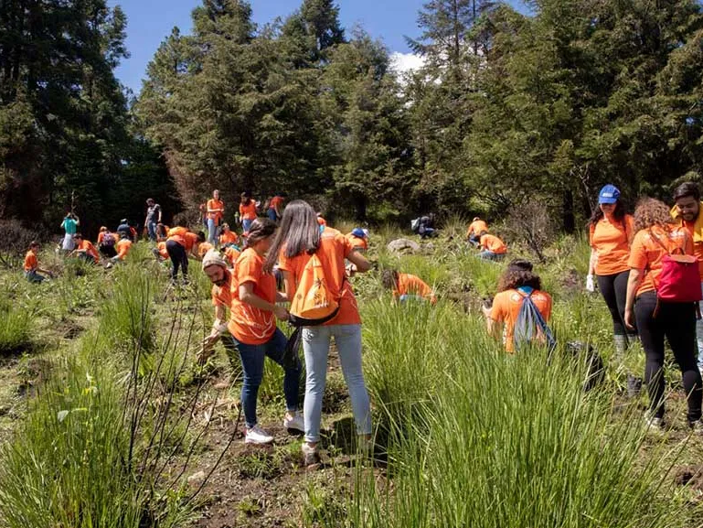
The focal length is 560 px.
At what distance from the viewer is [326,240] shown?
343 cm

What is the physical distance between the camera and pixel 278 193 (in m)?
23.3

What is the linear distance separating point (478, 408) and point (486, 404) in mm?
42

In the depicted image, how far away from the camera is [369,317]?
473 cm

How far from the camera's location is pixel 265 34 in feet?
79.9

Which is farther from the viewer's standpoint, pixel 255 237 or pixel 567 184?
pixel 567 184

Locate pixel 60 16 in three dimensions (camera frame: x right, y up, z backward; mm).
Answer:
(-12600, 10693, -23836)

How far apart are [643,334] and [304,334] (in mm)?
2254

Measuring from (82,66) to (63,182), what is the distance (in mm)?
5563

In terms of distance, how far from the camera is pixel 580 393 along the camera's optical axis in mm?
2239

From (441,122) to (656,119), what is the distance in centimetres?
890

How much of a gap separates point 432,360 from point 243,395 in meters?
1.31

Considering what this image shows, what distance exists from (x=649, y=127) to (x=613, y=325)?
12.3 metres

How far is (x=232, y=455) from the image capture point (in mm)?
3570

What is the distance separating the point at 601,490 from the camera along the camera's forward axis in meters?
1.91

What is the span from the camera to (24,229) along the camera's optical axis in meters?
18.6

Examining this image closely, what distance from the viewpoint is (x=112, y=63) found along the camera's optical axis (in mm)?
33626

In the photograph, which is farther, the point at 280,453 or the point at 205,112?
the point at 205,112

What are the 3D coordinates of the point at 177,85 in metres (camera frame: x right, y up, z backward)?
(-8.13, 8.33, -25.98)

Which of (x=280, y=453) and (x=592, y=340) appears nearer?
(x=280, y=453)

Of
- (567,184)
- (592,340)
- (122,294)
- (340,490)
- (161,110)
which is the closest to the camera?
(340,490)

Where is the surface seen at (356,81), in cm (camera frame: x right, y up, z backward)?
(17, 768, -2387)

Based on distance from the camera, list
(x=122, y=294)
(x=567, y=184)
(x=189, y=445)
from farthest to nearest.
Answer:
(x=567, y=184), (x=122, y=294), (x=189, y=445)
